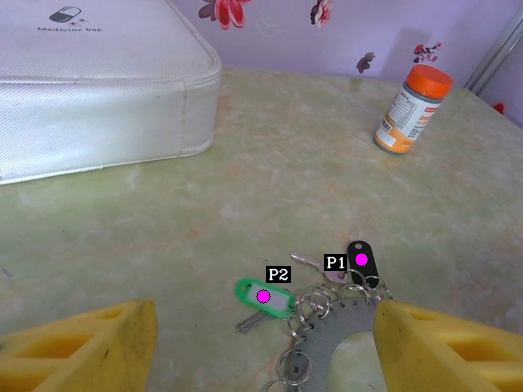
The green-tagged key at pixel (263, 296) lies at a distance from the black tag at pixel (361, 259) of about 4.0 in.
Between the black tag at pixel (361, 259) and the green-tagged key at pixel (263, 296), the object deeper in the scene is the black tag.
